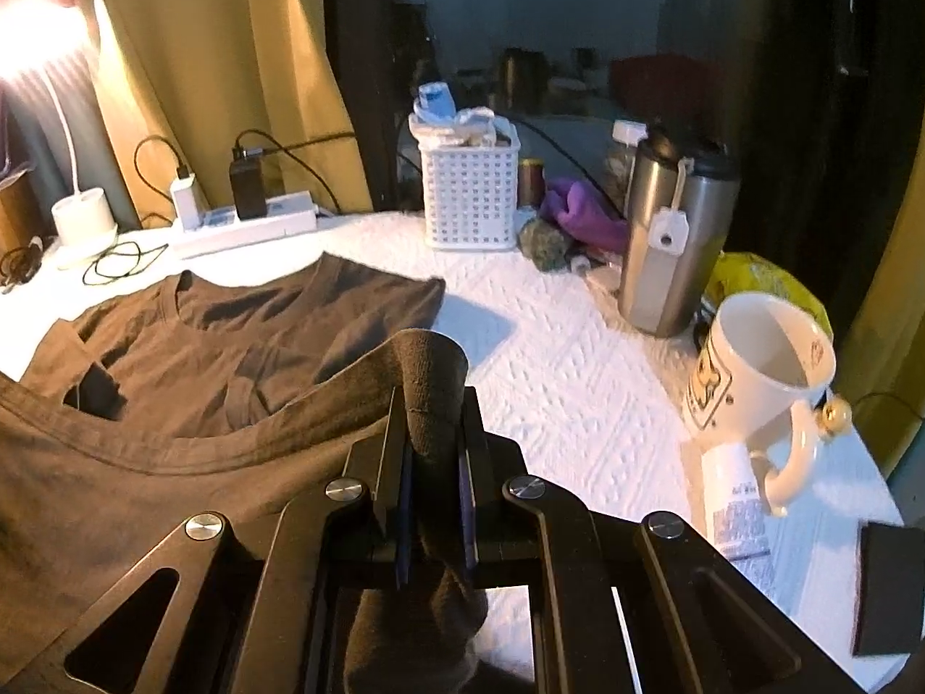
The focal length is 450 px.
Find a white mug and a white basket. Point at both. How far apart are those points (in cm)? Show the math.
White mug: pixel (768, 360), depth ≈ 26.4 cm
White basket: pixel (470, 183), depth ≈ 42.9 cm
Gap in the image plane ≈ 26.7 cm
Depth gap = 42.9 - 26.4 = 16.5 cm
Distance = sqrt(gap in the image plane^2 + depth gap^2) = sqrt(26.7^2 + 16.5^2) = 31.4 cm
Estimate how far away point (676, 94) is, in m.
0.555
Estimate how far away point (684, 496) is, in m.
0.225
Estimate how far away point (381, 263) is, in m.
0.459
